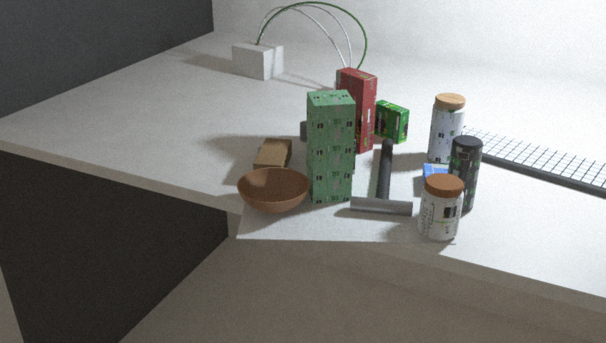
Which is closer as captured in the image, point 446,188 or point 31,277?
point 446,188

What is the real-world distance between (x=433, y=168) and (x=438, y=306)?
123.4 centimetres

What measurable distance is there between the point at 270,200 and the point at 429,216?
0.965ft

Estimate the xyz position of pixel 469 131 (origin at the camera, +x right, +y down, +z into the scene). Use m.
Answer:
(0.386, -0.093, 1.311)

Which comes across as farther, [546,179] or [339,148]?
[546,179]

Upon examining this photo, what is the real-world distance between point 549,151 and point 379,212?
456mm

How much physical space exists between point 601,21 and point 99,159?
1.386 metres

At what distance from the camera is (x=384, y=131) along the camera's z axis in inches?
51.13

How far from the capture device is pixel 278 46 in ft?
5.468

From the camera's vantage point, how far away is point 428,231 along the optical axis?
0.939m

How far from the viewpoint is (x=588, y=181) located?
3.595 feet

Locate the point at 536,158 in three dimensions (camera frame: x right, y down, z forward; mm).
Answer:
(485, -26, 1179)

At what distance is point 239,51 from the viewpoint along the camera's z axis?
5.483 ft

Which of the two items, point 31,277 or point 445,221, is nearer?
point 445,221

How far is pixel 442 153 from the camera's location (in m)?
1.176

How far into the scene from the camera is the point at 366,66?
1786 millimetres

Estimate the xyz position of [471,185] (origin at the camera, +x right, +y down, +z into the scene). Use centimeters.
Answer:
(29.6, 2.4, 99.6)

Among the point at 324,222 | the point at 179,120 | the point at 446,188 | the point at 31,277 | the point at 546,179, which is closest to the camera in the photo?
the point at 446,188

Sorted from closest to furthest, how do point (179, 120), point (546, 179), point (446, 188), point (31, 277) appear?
point (446, 188)
point (546, 179)
point (179, 120)
point (31, 277)

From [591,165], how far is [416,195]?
38.7 cm

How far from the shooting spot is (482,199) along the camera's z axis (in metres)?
1.066

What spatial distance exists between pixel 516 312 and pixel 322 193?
140.9cm

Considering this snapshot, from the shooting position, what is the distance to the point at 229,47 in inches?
77.41
